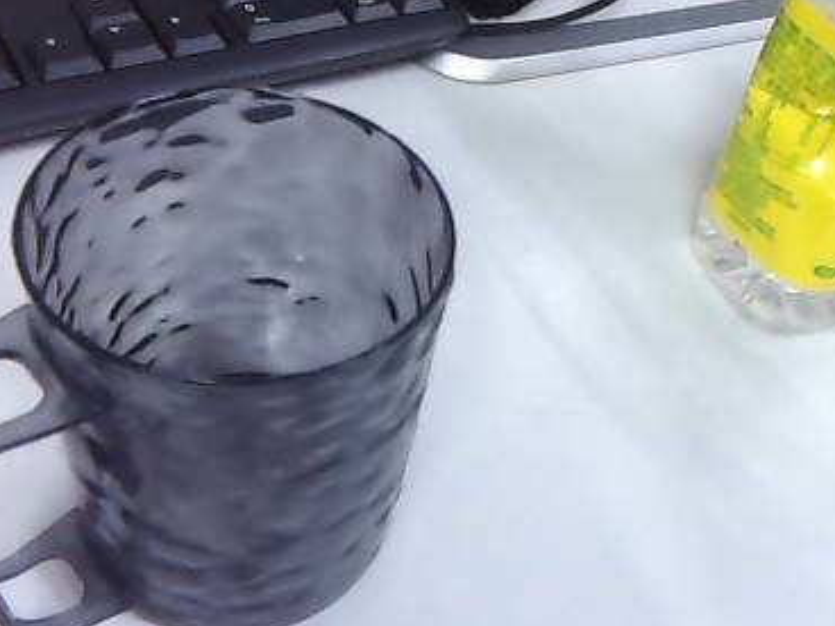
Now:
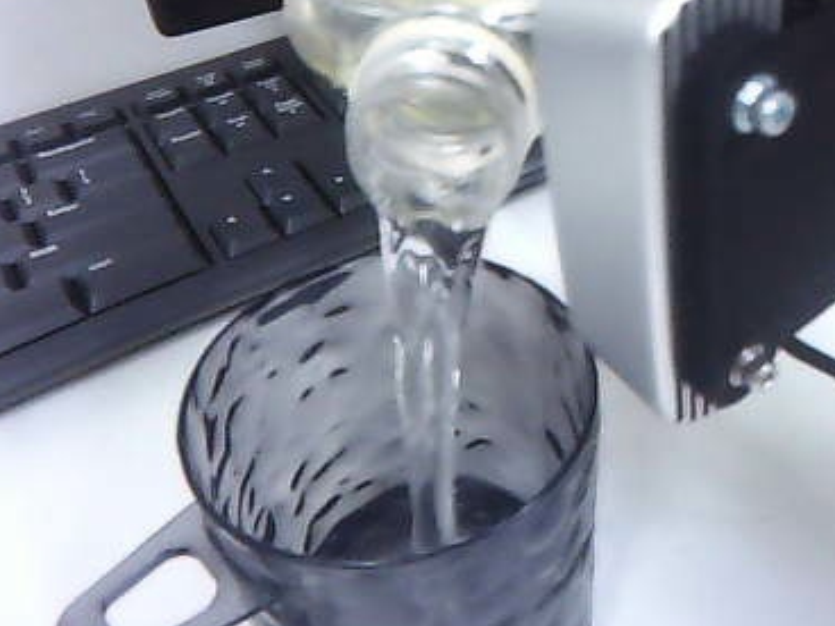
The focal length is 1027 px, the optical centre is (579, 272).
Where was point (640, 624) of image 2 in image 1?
[446, 489]
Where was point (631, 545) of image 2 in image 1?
[444, 417]
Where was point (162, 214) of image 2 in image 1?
out of view
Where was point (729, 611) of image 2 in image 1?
[530, 484]
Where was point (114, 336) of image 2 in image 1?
out of view
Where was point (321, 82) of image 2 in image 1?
out of view
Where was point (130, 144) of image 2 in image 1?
out of view
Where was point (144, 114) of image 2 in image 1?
out of view
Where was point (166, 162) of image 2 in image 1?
out of view
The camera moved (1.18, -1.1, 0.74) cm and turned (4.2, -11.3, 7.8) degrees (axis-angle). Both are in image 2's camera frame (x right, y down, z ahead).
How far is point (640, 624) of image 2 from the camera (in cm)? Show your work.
Same point in image 1: (446, 489)
Lens distortion: small
With the camera's turn undone = (446, 489) rotated by (-4.2, 11.3, -7.8) degrees = (685, 571)
Shift in y = 571 - 624 = -53 px
Pixels from centre = 571 - 272 = 299 px
Depth = (focal length × move down - pixels from centre × move ahead) / shift = (1027 × (-1.1) - 299 × 0.74) / (-53) = (-1129.7 - 221.26) / (-53) = -1350.96 / (-53) = 25.5 cm
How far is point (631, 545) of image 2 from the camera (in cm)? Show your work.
Same point in image 1: (444, 417)
Lens distortion: small
With the camera's turn undone = (444, 417) rotated by (-4.2, 11.3, -7.8) degrees = (673, 497)
Shift in y = 497 - 545 = -48 px
Pixels from centre = 497 - 272 = 225 px
Depth = (focal length × move down - pixels from centre × move ahead) / shift = (1027 × (-1.1) - 225 × 0.74) / (-48) = (-1129.7 - 166.5) / (-48) = -1296.2 / (-48) = 27.0 cm
